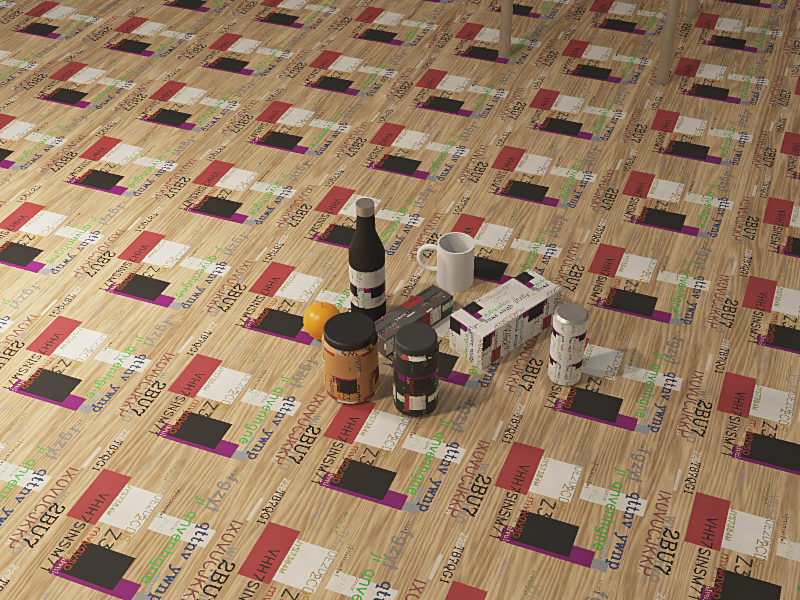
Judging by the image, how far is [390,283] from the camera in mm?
1947

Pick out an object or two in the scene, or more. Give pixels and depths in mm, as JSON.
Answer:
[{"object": "bottle", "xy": [367, 264], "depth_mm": 1772}, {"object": "box", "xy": [413, 310], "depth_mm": 1826}]

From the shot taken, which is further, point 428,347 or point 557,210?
point 557,210

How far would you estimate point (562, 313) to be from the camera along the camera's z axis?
166.8 cm

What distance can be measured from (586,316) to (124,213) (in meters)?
0.958

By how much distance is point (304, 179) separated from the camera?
7.267 ft

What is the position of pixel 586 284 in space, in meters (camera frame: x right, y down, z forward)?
(0.331, -0.027, 1.941)

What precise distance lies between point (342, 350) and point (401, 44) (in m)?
1.267

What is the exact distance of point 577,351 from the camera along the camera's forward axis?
1.690 metres

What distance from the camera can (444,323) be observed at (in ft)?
6.102

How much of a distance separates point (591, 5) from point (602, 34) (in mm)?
173

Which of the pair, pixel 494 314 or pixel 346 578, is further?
pixel 494 314

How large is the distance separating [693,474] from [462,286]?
535mm

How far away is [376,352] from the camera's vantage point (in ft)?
5.493

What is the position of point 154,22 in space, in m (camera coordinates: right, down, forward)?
(-0.627, -0.709, 2.797)

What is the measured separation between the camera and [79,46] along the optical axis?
269.3 cm

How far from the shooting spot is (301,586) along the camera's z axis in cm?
144.3
